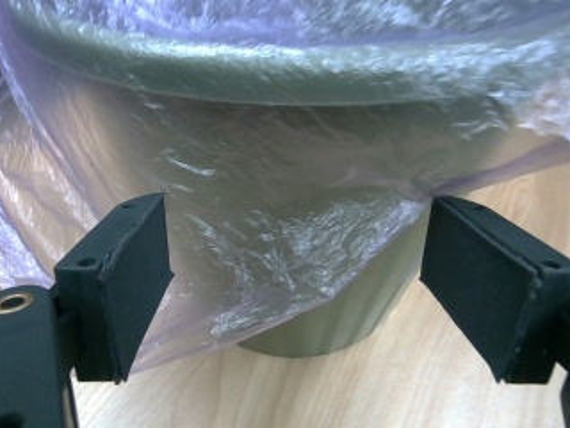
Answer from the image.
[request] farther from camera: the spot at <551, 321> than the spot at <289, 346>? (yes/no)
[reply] No
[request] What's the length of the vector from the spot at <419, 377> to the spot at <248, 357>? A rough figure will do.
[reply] 10 centimeters
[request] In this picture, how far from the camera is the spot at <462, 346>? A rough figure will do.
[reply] 24 centimeters
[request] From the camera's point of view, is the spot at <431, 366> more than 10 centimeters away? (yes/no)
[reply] Yes
